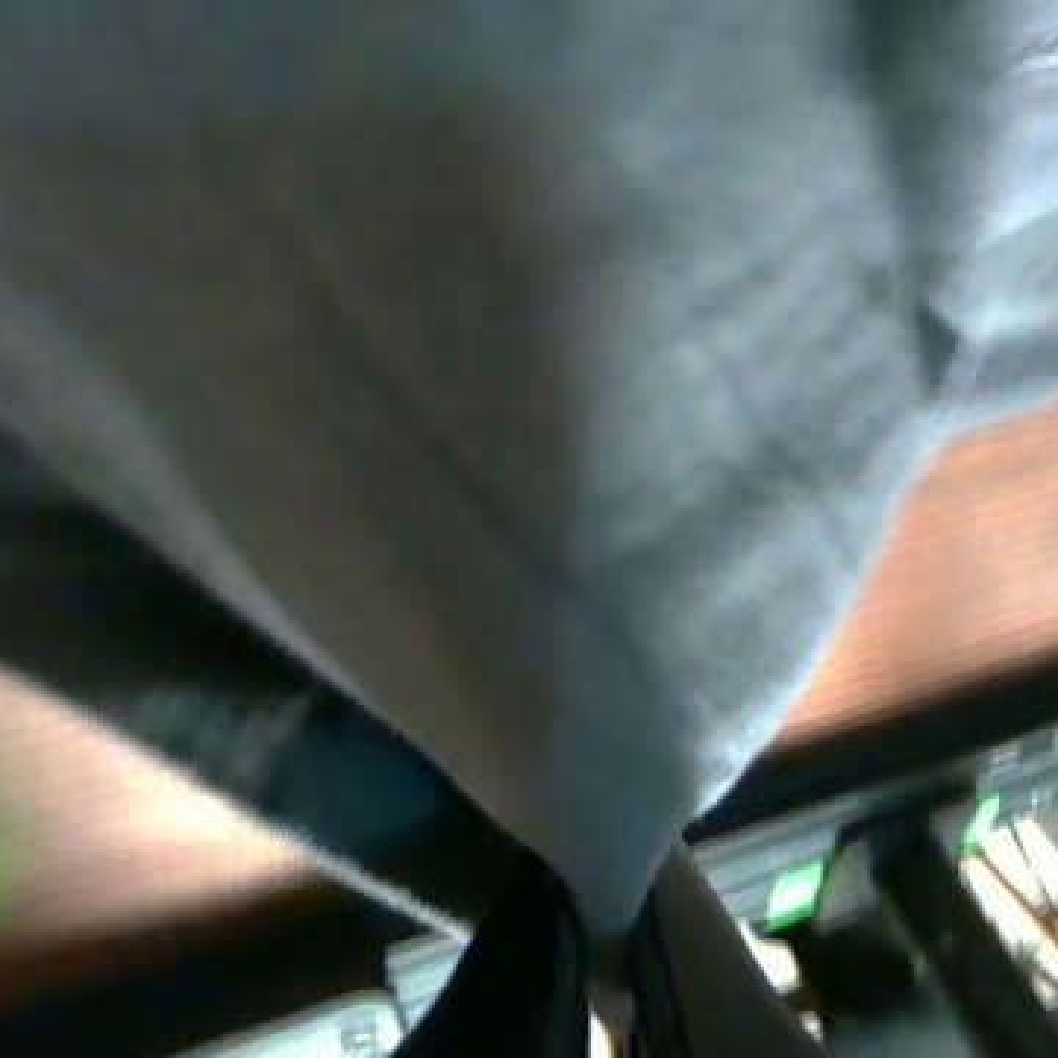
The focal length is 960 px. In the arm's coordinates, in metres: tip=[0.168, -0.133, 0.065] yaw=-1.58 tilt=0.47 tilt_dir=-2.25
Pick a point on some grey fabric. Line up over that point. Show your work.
Grey fabric: at (498, 307)
Going straight down, the gripper lands at: (419, 435)
Error right in the image ≈ 0.016 m
Error up in the image ≈ 0.015 m
Image right, in the arm's axes = (cos(yaw), sin(yaw)) = (cos(-1.58), sin(-1.58)) = (-0.009, -1.000)
Image up, in the arm's axes = (-sin(yaw), cos(yaw)) = (1.000, -0.009)
Move = error right * image right + error up * image up = 0.016 * (-0.009, -1.000) + 0.015 * (1.000, -0.009) = (0.015, -0.016) m
Goal = tip + move = (0.168, -0.133) + (0.015, -0.016) = (0.183, -0.149) m
Length of the move = sqrt(0.015^2 + (-0.016)^2) = 0.022 m
Lined up before moving (within 0.02 m)? 0.022 >= 0.02, so no
